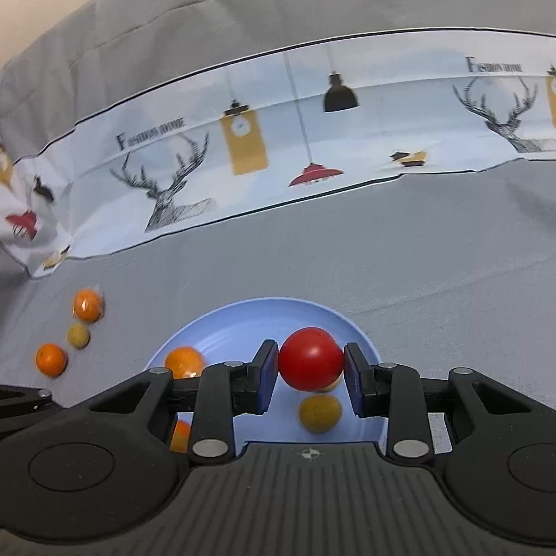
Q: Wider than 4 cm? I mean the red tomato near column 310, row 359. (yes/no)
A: No.
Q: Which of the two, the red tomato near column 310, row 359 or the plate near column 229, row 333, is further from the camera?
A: plate
